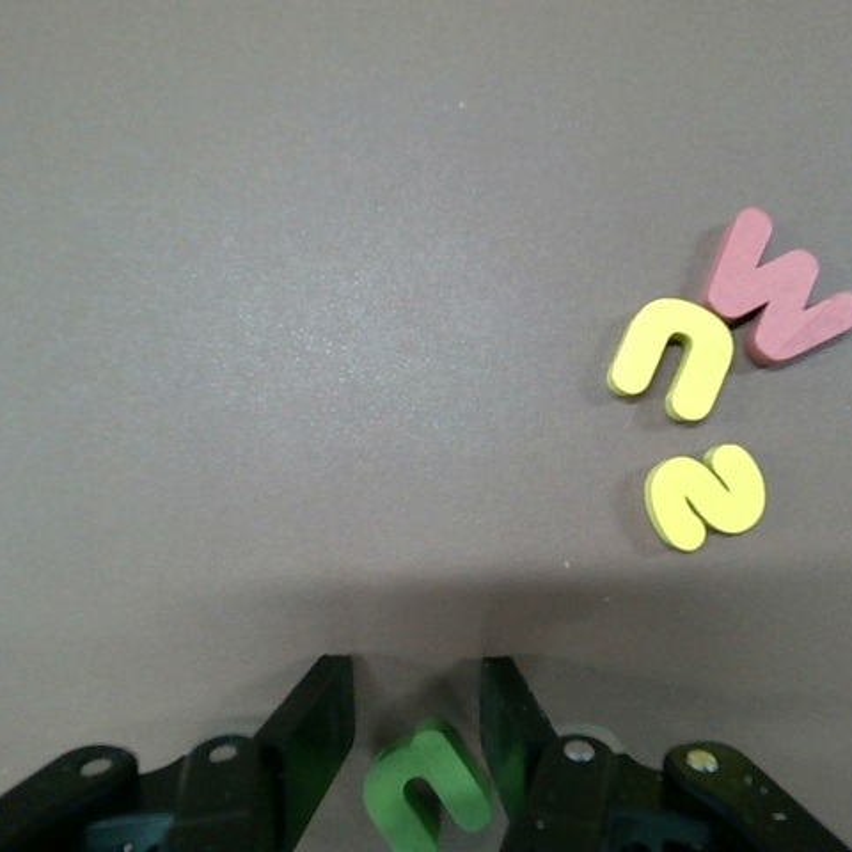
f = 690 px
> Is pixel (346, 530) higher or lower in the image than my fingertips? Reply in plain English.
Pixel (346, 530) is higher in the image.
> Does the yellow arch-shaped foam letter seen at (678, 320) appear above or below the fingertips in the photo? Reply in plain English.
In the photo, the yellow arch-shaped foam letter seen at (678, 320) is above the fingertips.
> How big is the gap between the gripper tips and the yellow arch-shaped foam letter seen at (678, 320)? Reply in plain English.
Roughly 106 mm.
